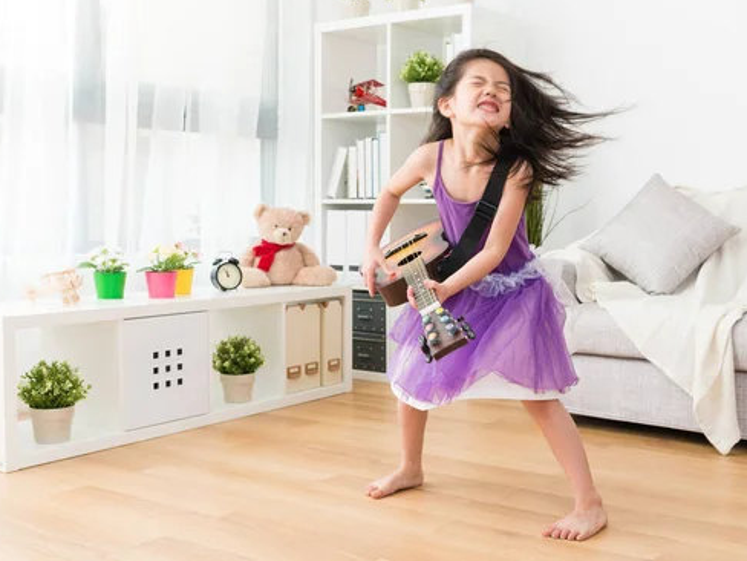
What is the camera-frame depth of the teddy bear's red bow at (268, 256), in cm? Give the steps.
Opposite edges: (290, 244), (265, 272)
Actual size parallel to the image plane ≈ 13.9 cm
Size in the image = √((290 - 265)² + (272 - 244)²) = 38 px
Focal length ≈ 980 px
Distance from the camera = focal length · actual size / size in the image = 980 · 13.9 / 38 = 358.5 cm
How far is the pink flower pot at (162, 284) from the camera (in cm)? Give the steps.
Opposite edges: (146, 283), (176, 283)
Actual size parallel to the image plane ≈ 9.5 cm
Size in the image = 176 - 146 = 30 px
Distance from the camera = focal length · actual size / size in the image = 980 · 9.5 / 30 = 310.3 cm
